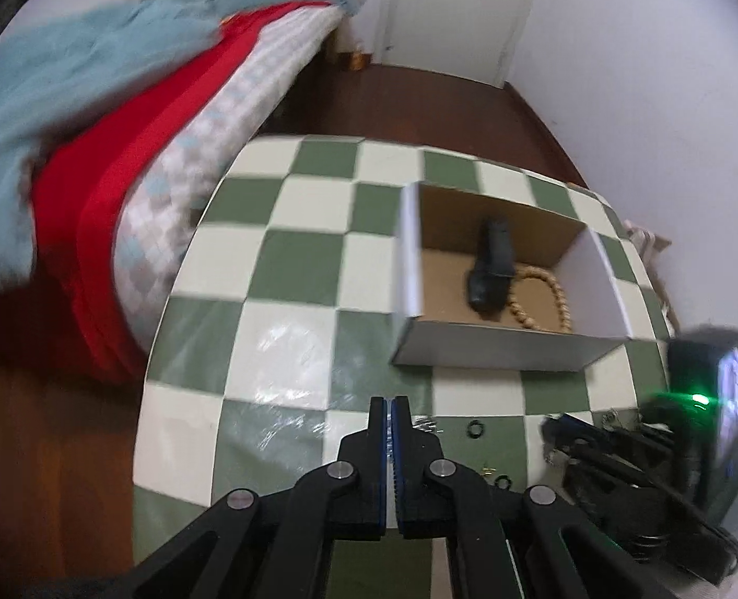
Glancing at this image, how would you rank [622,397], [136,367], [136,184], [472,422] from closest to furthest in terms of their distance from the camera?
[472,422] → [622,397] → [136,184] → [136,367]

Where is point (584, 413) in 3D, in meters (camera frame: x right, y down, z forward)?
(0.188, 0.097, 0.221)

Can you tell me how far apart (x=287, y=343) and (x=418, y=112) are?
1.500 meters

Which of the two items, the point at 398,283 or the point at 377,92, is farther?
the point at 377,92

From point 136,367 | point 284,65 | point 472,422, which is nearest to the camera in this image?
point 472,422

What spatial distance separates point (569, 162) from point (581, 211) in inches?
46.73

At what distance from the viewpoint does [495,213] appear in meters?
0.247

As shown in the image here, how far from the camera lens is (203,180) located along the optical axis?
0.346m

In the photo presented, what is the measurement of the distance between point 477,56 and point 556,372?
2273 mm

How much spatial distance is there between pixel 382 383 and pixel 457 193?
15.7cm

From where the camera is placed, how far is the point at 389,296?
0.261 m

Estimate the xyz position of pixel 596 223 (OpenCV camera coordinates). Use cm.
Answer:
(32.1, -11.5, 36.3)

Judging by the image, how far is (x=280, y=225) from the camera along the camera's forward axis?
0.954 feet

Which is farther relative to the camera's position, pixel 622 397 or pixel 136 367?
pixel 136 367

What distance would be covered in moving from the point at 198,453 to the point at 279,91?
2.122ft

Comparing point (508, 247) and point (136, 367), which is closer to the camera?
point (508, 247)

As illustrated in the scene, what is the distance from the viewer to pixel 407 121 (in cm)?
128.7

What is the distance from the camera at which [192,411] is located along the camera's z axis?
0.194 metres

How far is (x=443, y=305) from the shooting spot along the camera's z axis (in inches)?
10.25

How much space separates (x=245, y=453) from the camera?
0.186m

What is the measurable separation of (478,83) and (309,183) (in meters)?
2.203

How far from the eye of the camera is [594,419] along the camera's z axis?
21.8 centimetres

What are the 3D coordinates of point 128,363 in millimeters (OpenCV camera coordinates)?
(-321, 78, 331)
